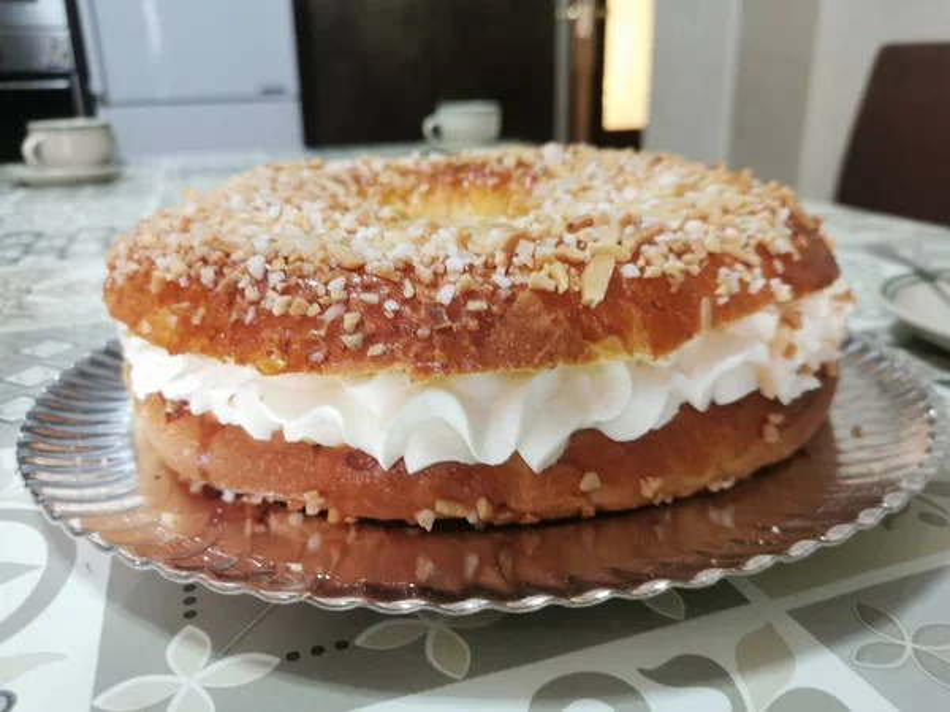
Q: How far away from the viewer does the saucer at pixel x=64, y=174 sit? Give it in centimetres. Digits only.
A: 136.0
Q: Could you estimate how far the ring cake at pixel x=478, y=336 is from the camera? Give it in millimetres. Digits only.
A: 492
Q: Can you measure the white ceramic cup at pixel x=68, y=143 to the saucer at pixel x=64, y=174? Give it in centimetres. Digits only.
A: 3.6
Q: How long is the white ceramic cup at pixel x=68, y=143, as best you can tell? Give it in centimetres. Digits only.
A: 9.8
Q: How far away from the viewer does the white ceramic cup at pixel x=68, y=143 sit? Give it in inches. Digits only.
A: 53.8
